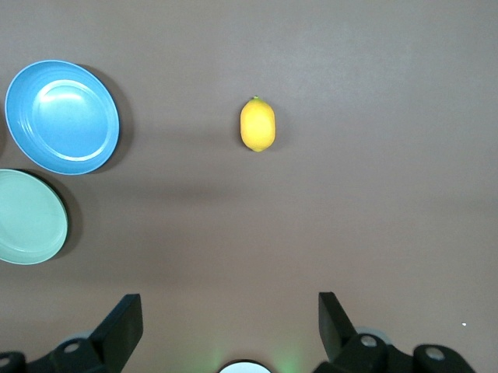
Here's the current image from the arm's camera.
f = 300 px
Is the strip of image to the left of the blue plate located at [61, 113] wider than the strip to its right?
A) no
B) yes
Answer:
A)
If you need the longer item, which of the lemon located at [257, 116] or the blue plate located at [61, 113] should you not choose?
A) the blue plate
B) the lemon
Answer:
B)
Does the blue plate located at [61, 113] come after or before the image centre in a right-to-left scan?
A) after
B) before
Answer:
A)
